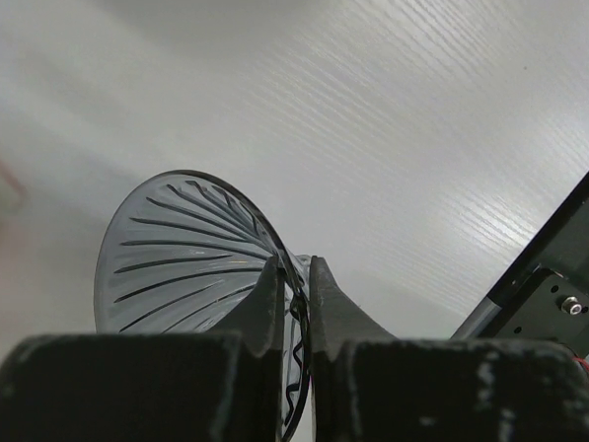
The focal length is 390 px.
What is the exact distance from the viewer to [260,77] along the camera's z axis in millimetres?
197

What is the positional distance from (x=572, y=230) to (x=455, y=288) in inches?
3.67

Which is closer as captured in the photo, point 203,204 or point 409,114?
point 203,204

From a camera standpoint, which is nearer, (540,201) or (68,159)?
(68,159)

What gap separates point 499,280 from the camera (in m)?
0.28

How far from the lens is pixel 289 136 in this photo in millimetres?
210

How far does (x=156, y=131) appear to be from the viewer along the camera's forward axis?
0.651 ft

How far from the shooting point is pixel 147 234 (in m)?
0.18

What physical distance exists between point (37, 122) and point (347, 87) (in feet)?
0.51

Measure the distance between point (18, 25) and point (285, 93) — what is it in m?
0.12

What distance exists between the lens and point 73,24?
17.6cm

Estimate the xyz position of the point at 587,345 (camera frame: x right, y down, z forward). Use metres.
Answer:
(0.243, 0.104, 0.310)

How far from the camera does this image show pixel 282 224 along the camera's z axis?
229 mm

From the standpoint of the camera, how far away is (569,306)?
11.40 inches

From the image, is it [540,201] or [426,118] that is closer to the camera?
[426,118]

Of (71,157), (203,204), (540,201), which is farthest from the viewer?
(540,201)

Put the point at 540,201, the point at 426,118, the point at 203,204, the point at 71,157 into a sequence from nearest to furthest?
the point at 203,204 → the point at 71,157 → the point at 426,118 → the point at 540,201

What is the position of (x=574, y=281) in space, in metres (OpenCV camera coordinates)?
(0.212, 0.046, 0.283)

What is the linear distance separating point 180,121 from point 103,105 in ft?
0.12

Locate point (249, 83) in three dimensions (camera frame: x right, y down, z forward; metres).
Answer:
(-0.023, -0.070, 0.197)

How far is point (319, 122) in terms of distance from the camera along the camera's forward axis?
21.0cm

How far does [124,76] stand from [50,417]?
0.19 m
